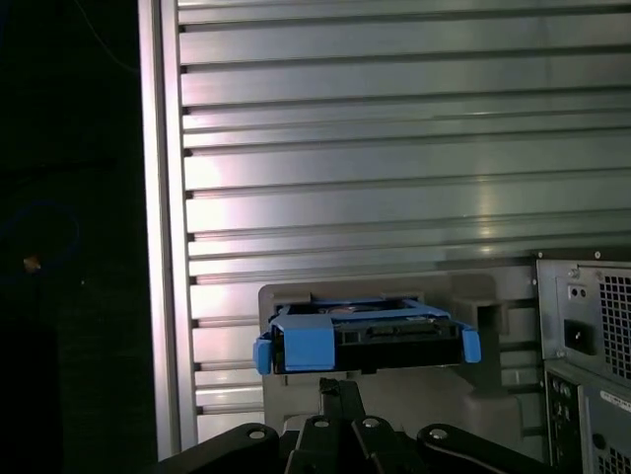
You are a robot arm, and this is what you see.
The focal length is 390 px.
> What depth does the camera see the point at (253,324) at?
I'd estimate 35.9 cm.
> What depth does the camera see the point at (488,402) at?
I'd estimate 21.7 cm.
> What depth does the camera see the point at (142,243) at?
I'd estimate 117.1 cm.
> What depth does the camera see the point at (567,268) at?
I'd estimate 33.4 cm.
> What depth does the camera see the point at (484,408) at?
I'd estimate 21.6 cm.
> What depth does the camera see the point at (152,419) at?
I'd estimate 115.6 cm.
